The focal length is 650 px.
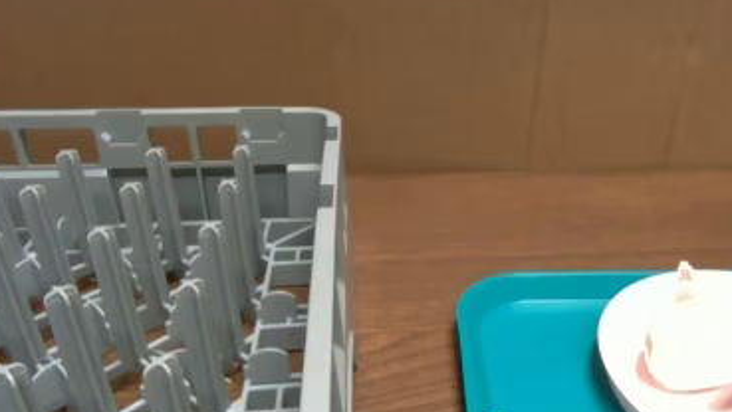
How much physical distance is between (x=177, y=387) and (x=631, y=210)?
431mm

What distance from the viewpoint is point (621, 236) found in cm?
50.0

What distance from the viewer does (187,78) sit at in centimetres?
58.6

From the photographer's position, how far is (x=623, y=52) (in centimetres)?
57.0

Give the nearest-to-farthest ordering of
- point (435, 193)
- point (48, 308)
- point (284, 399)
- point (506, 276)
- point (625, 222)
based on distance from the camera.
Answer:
point (48, 308) → point (284, 399) → point (506, 276) → point (625, 222) → point (435, 193)

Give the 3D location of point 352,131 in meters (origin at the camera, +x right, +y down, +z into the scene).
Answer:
(-0.010, -0.067, 0.606)

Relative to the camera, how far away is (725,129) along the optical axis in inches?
23.75

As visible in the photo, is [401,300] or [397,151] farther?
[397,151]

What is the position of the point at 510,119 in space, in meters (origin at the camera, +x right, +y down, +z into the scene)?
(0.136, -0.081, 0.599)

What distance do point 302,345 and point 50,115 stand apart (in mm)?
248

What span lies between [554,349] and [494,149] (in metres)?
0.278

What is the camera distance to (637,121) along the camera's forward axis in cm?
60.0

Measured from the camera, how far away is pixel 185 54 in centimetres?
57.6

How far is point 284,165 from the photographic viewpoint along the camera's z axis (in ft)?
1.569

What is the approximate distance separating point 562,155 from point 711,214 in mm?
149

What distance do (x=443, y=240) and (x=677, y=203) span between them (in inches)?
9.01

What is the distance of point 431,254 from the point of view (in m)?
0.484

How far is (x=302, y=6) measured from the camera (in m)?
0.557

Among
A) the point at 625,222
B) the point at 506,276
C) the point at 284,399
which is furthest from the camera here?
the point at 625,222

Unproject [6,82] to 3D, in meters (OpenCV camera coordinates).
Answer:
(-0.296, -0.102, 0.589)

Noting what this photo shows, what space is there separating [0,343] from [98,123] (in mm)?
167

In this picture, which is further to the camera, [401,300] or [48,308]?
[401,300]

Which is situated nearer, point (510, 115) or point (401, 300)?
point (401, 300)
